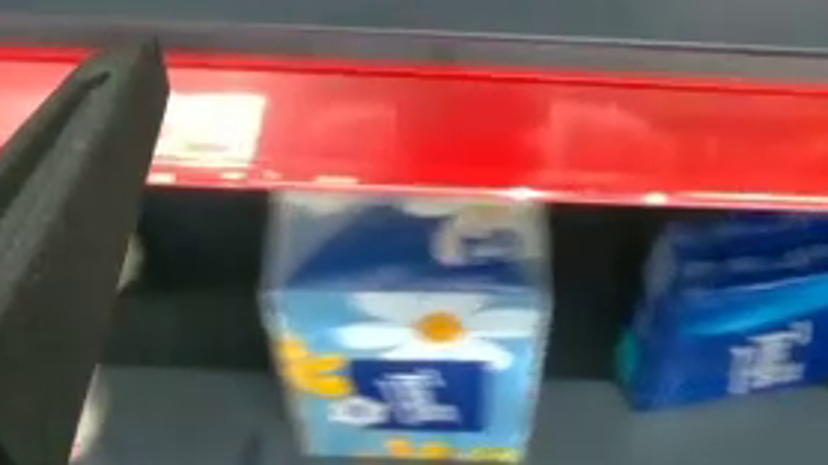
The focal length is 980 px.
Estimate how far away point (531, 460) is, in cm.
61.0
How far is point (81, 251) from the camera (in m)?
0.10
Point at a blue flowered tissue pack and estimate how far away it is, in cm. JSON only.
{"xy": [406, 278], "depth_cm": 46.7}
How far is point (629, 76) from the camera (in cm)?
27.2
